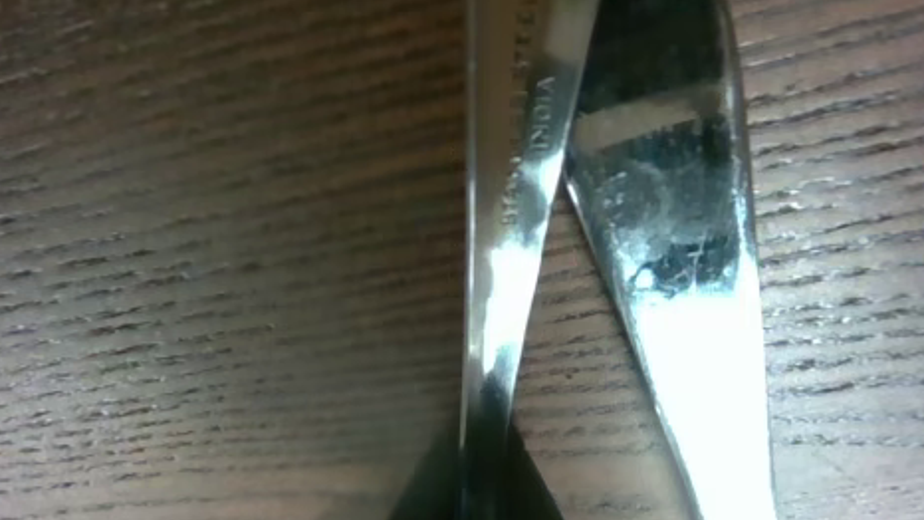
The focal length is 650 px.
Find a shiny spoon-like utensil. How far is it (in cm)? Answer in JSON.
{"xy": [657, 161], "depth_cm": 6.8}
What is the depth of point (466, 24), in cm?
6.3
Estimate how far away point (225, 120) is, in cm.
6.9
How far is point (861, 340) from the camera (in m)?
0.083
